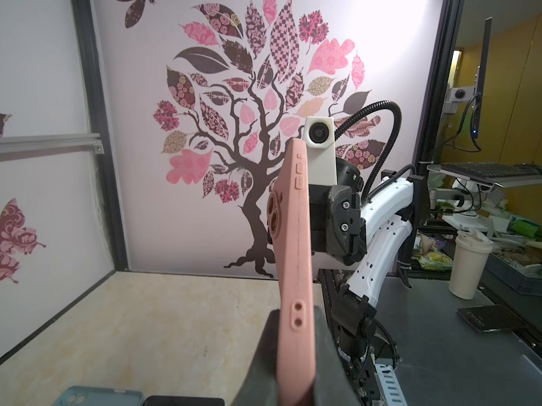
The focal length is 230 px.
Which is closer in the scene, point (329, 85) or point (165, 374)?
point (165, 374)

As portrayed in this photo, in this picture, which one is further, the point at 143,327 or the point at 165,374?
the point at 143,327

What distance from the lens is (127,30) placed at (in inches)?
28.55

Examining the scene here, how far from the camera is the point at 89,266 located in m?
0.808

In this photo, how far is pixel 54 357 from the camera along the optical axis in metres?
0.559

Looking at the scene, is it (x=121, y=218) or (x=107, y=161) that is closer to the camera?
(x=107, y=161)

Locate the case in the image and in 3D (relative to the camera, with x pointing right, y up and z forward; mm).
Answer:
(294,246), at (10, -16, 91)

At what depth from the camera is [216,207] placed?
0.841 m

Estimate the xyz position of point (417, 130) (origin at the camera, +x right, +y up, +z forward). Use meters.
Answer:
(0.486, 0.226, 0.706)

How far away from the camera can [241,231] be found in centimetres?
85.4

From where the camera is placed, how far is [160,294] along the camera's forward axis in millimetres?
744

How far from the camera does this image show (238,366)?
51.9 cm

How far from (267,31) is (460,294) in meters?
0.999

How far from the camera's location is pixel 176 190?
0.842 m

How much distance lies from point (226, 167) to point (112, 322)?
509 millimetres

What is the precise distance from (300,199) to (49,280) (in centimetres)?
87.2

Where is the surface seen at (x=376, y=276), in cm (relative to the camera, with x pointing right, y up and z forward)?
(22.6, -14.6, 47.1)

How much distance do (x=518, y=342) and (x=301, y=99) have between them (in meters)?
0.858
